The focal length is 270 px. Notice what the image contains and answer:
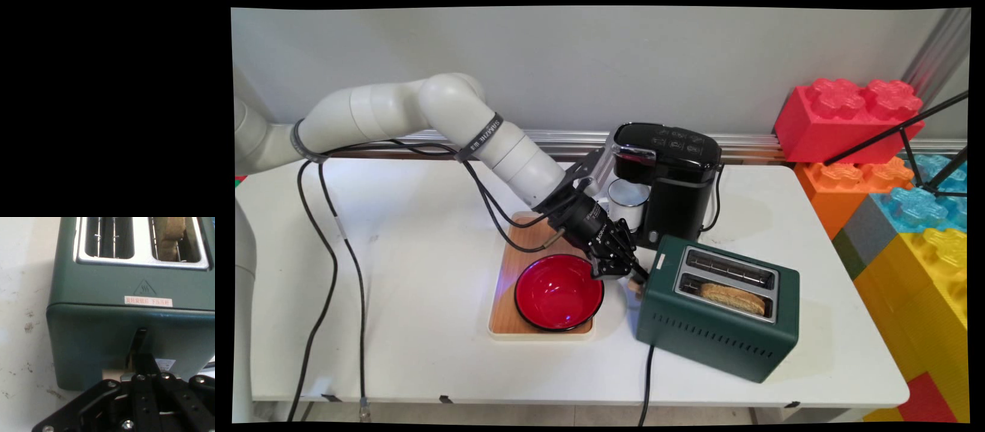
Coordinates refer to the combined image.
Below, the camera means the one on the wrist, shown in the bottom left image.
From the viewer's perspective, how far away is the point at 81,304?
0.550 ft

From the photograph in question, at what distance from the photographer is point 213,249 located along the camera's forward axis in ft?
0.670

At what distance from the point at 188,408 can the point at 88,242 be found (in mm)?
138

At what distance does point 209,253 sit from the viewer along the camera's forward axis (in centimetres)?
20.2

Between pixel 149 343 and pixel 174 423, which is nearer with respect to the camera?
pixel 174 423

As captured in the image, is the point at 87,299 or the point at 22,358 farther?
the point at 22,358

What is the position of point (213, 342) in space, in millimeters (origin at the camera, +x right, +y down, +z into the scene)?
(72, 12, 190)

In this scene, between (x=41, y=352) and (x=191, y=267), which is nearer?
(x=191, y=267)

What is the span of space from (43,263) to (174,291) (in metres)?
0.267

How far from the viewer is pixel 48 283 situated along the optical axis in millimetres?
377

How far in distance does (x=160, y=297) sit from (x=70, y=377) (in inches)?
4.94

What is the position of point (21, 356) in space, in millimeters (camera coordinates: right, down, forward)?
(-101, 38, 315)

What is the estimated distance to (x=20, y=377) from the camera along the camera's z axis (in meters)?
0.301

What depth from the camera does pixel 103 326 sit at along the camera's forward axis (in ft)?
0.571

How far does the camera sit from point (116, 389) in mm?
134

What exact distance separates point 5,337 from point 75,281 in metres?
0.188

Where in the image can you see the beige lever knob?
[113, 374]

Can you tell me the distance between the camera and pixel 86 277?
0.582 ft
